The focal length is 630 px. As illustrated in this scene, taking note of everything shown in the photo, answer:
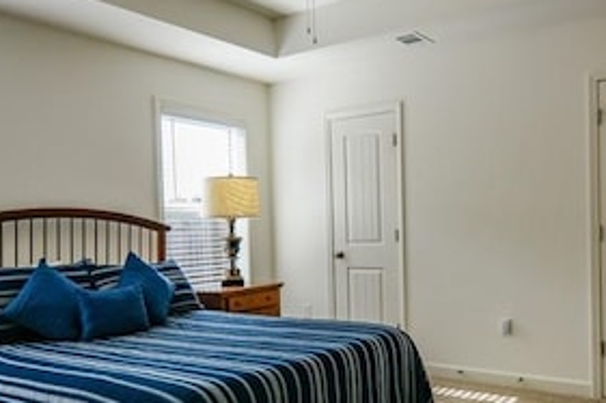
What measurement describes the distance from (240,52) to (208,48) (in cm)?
24

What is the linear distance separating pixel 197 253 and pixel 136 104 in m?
1.23

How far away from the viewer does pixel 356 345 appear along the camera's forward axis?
2.81 m

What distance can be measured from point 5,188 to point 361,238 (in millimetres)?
2594

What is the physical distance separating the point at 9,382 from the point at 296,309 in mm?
3033

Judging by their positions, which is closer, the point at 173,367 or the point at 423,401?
the point at 173,367

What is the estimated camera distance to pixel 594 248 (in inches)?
155

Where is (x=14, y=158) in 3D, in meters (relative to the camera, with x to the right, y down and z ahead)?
(-1.70, -0.24, 3.81)

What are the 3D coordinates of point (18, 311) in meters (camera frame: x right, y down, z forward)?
(-1.43, 0.56, 3.19)

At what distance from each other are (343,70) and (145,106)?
62.6 inches

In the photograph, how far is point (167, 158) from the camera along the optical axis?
15.7 ft

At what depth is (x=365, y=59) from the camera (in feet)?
16.1

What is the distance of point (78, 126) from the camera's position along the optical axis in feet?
13.7

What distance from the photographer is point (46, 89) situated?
4016mm

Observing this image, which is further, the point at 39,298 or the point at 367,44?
the point at 367,44

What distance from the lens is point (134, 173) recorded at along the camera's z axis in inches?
177

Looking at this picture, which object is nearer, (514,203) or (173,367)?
(173,367)

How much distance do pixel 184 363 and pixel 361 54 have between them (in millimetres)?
3008

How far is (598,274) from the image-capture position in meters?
3.93

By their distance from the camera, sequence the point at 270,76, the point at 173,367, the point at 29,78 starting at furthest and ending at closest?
1. the point at 270,76
2. the point at 29,78
3. the point at 173,367

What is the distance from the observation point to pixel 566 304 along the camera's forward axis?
13.3 feet

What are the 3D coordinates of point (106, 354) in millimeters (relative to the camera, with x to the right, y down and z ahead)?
(-867, 686, 2784)

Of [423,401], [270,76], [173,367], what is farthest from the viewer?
[270,76]
